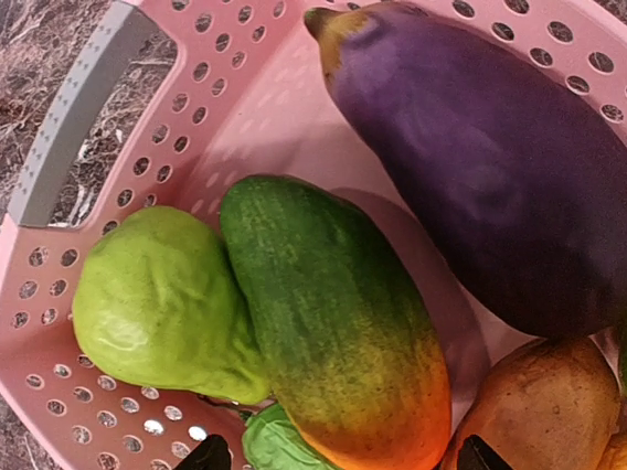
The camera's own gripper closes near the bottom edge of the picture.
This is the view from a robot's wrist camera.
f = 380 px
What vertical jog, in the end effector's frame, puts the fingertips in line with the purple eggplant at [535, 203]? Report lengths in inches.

up: 2.5

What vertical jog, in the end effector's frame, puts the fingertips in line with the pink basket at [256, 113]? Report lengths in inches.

up: 3.2

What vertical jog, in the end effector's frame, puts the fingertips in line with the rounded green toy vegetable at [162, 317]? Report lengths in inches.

up: 1.0

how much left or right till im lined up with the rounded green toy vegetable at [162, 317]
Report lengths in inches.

left: 2.2

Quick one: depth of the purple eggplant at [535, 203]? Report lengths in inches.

3.4

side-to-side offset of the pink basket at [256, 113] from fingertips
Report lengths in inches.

left: 1.6

